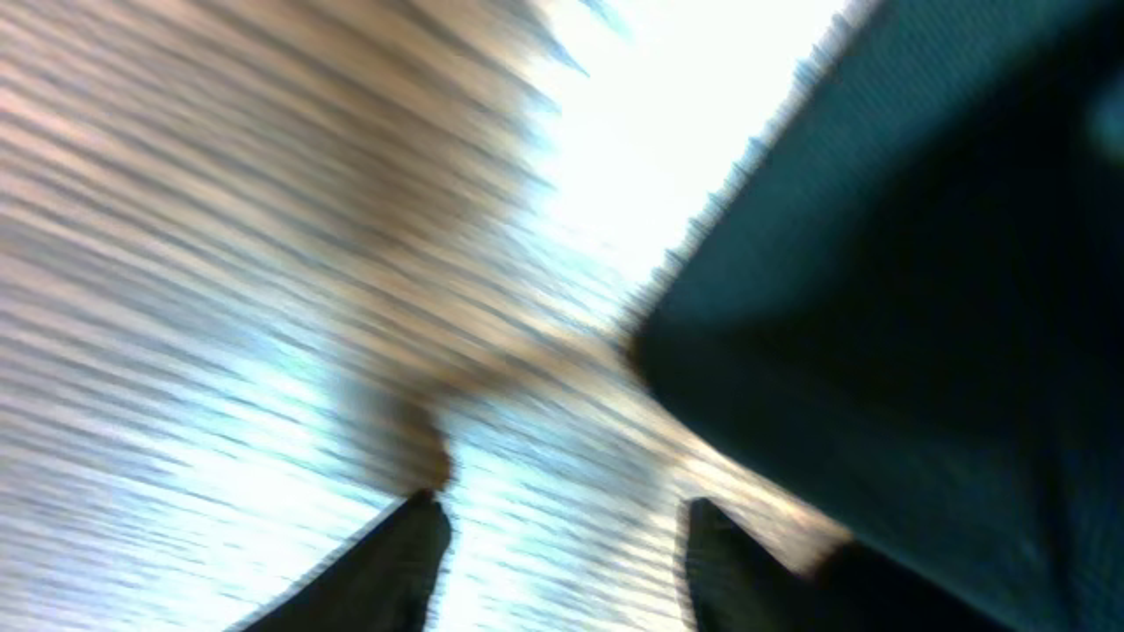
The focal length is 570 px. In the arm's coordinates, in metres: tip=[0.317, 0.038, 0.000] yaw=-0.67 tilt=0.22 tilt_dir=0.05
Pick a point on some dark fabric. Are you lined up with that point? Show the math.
Dark fabric: pixel (880, 343)
Where the gripper would land: (549, 483)
Error right in the picture ≈ 0.061 m
Error up in the picture ≈ 0.026 m
Picture right, in the arm's axes = (cos(yaw), sin(yaw)) = (cos(-0.67), sin(-0.67)) = (0.784, -0.621)
Picture up, in the arm's axes = (-sin(yaw), cos(yaw)) = (0.621, 0.784)
Move = error right * picture right + error up * picture up = 0.061 * (0.784, -0.621) + 0.026 * (0.621, 0.784) = (0.064, -0.017) m
New position = tip + move = (0.317, 0.038) + (0.064, -0.017) = (0.381, 0.021) m
Length of the move = sqrt(0.064^2 + (-0.017)^2) = 0.066 m
Lined up (within 0.02 m)? 0.066 >= 0.02, so no
